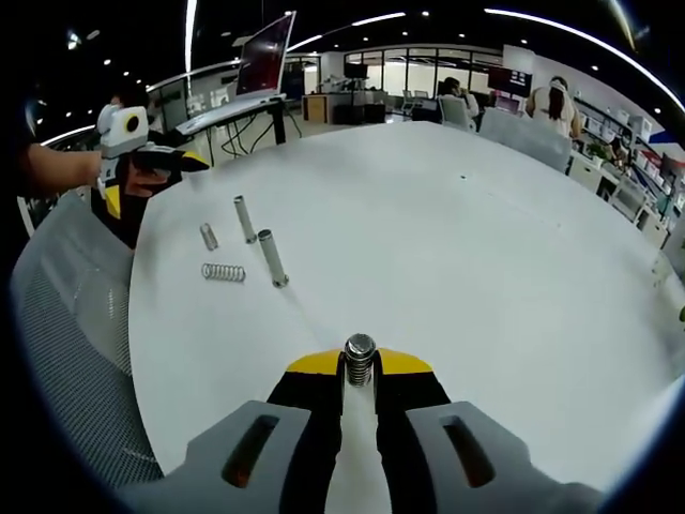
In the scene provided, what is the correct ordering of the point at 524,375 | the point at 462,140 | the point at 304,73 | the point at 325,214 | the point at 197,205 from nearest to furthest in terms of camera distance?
the point at 524,375
the point at 325,214
the point at 197,205
the point at 462,140
the point at 304,73

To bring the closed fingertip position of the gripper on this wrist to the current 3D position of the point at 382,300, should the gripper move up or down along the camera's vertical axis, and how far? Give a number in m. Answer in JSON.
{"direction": "up", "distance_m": 0.021}

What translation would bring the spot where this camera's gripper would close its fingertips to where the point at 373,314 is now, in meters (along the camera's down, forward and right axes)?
(-0.011, 0.057, 0.013)

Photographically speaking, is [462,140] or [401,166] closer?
[401,166]

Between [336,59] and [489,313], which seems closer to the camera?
[489,313]

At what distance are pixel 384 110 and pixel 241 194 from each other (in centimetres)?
530.3

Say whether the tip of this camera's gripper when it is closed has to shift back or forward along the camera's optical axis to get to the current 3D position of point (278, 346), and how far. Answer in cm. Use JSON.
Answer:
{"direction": "forward", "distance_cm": 3.4}

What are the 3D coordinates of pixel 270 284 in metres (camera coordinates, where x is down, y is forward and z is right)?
(0.030, 0.208, -0.078)

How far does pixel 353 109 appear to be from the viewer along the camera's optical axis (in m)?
4.243

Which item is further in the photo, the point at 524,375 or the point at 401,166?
the point at 401,166

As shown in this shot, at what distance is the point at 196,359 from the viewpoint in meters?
0.142

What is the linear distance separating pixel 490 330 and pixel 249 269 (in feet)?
0.786

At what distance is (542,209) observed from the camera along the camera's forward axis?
32.4cm

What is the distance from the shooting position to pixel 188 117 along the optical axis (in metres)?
3.552

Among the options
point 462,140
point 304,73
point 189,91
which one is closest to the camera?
point 462,140

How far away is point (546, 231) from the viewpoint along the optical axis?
0.878ft

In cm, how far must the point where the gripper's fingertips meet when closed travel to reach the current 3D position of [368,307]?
6.4

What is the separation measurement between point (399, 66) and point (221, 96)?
4583 mm

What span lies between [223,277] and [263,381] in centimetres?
12.1

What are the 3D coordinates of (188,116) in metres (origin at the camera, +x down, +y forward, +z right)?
(-3.193, 3.539, -3.800)

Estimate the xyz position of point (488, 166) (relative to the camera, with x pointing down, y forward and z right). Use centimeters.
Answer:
(-22.2, 47.8, 35.1)

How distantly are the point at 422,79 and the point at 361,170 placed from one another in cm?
615.9

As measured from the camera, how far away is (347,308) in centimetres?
18.7

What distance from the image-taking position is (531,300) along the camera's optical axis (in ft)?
0.583

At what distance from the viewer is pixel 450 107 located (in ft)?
6.170

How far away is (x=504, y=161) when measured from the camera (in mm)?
542

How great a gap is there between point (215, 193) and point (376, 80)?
641.6 cm
